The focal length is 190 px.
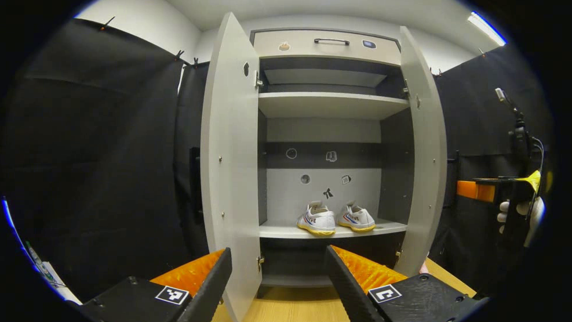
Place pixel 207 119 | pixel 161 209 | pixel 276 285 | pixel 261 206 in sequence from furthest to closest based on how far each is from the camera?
pixel 161 209 > pixel 261 206 > pixel 276 285 > pixel 207 119

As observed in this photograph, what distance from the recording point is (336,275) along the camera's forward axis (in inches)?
4.27

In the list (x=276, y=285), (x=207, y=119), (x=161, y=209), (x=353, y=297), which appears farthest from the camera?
(x=161, y=209)

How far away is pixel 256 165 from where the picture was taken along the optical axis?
470 millimetres

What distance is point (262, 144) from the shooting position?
65.8 centimetres

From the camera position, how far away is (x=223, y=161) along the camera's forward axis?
279 millimetres

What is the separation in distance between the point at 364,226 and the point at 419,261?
20.9 cm

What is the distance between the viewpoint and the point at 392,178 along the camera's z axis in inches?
23.76

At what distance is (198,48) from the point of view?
1.382m

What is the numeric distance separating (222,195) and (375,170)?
2.163ft

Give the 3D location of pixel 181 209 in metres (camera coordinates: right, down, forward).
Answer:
(-0.622, 0.316, 0.936)

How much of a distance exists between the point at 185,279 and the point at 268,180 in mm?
662

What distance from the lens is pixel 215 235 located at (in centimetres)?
23.3

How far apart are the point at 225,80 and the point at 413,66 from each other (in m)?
0.511

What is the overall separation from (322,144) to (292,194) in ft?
0.837

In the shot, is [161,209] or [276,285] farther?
[161,209]

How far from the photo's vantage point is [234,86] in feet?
1.003

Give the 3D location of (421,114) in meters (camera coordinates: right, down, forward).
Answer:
(0.374, -0.153, 0.396)

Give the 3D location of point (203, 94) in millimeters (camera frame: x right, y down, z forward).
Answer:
(-495, -463, 972)

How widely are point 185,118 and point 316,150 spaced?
0.785 m

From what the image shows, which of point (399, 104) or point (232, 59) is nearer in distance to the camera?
point (232, 59)

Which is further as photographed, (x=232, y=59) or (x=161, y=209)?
(x=161, y=209)

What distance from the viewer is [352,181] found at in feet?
2.375
